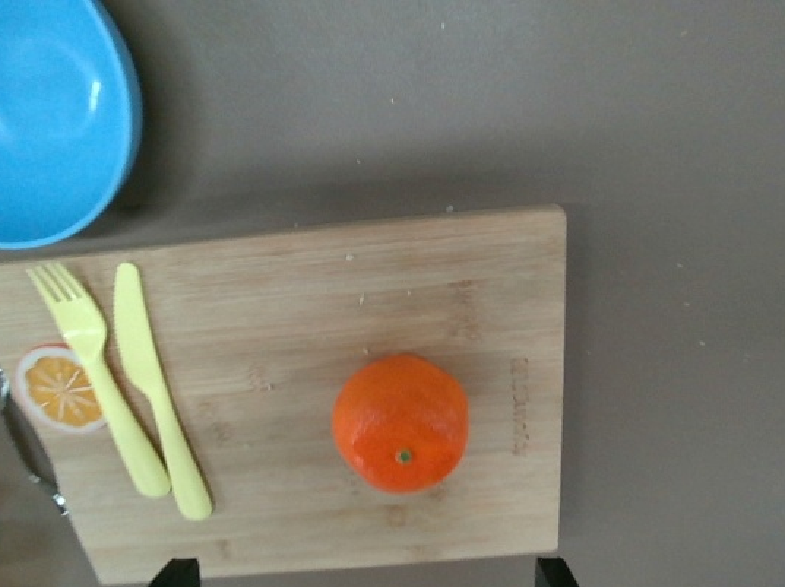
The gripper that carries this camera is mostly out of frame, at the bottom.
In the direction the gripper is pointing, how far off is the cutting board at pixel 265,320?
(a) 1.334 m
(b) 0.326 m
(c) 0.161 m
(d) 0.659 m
(c) 0.161 m
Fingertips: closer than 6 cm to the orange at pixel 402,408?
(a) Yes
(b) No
(b) No
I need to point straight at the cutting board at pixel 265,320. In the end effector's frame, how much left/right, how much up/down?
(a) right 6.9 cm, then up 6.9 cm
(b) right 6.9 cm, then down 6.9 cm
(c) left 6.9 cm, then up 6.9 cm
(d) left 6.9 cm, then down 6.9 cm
(c) left 6.9 cm, then up 6.9 cm
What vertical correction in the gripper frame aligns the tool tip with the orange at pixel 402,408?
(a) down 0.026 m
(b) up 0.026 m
(b) up 0.026 m
